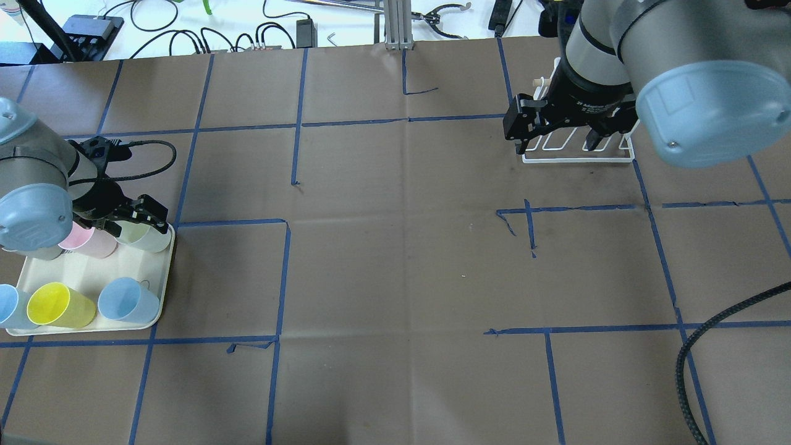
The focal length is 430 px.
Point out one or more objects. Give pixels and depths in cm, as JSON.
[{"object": "black power adapter", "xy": [306, 29], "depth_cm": 121.7}, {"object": "metal grabber tool", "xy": [432, 17], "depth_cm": 120.9}, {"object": "aluminium frame post", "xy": [398, 36], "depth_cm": 103.2}]
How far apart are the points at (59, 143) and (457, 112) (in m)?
0.732
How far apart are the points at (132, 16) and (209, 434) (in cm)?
123.0
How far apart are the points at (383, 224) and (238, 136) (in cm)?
40.8
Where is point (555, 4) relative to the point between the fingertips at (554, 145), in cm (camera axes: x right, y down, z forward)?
-4.3, -12.9, -11.9
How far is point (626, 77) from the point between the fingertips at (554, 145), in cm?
18.6
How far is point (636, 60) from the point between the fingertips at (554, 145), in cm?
28.4
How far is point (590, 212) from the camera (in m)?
0.864
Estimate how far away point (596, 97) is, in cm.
42.1
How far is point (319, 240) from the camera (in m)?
0.872
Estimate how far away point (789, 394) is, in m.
0.714
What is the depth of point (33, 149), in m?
0.533
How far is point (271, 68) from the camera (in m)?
1.074
